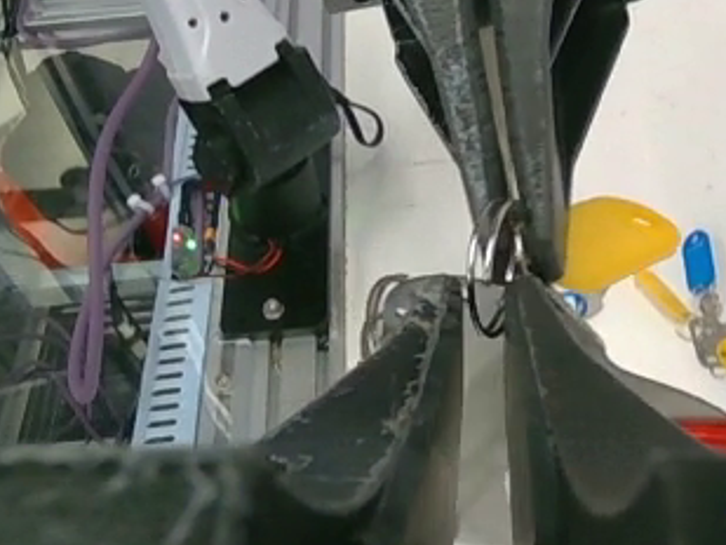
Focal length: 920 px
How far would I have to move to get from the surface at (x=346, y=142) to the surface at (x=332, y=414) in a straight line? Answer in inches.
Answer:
~24.6 in
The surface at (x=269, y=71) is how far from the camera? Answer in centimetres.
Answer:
~54.3 cm
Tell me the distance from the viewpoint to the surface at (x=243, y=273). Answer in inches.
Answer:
~25.0 in
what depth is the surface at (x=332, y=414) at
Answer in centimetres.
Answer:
~9.2 cm
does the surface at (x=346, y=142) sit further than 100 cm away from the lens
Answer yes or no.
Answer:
no
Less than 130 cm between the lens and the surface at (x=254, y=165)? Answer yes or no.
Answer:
yes
